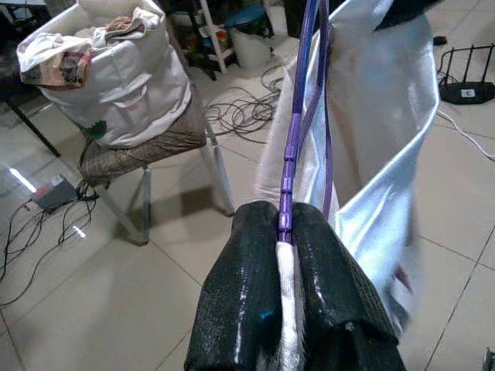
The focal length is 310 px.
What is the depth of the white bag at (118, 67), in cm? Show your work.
Physical size ~ 34.1 cm
Edges: (61, 109), (166, 33)
Apparent size = sqrt((166 - 61)**2 + (109 - 33)**2) = 130 px
Depth = focal length * physical size / apparent size = 310 * 34.1 / 130 = 81.3 cm
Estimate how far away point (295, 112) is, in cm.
11.2
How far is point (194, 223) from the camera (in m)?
1.17
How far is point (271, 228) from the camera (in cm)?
7.9
